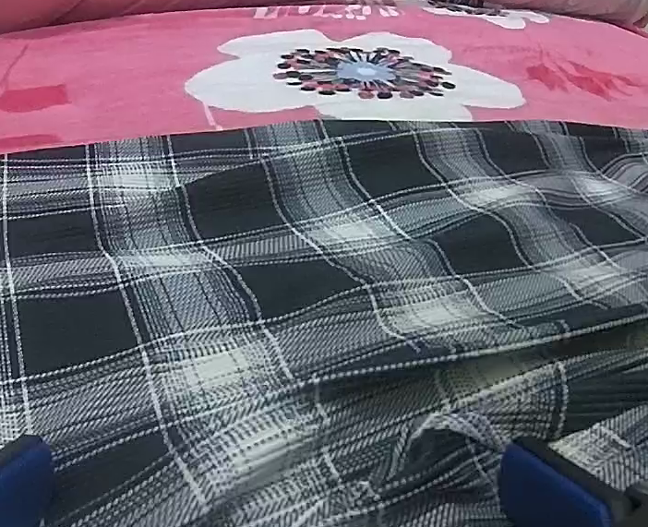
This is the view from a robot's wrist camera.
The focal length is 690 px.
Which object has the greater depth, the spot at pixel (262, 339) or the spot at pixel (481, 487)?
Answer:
spot at pixel (262, 339)
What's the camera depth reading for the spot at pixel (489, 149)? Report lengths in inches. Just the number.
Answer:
11.5
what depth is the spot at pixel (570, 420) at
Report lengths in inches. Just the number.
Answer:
6.2
